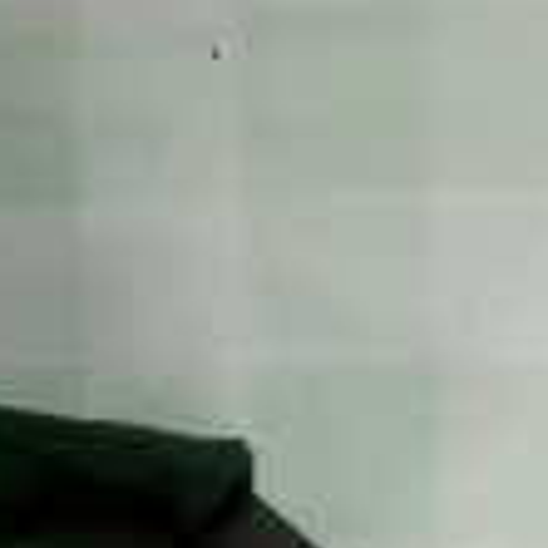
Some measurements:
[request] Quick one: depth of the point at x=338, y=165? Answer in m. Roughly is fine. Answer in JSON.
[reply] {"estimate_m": 0.26}
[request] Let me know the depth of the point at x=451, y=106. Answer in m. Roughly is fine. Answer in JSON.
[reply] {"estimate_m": 0.25}
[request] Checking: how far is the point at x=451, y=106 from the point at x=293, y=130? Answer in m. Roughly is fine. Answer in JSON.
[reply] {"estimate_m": 0.04}
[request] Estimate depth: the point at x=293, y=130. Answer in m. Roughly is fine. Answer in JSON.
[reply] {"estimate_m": 0.26}
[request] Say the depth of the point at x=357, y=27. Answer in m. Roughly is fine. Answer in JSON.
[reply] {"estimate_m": 0.26}
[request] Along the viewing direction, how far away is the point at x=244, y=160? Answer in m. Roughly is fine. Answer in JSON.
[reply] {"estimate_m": 0.26}
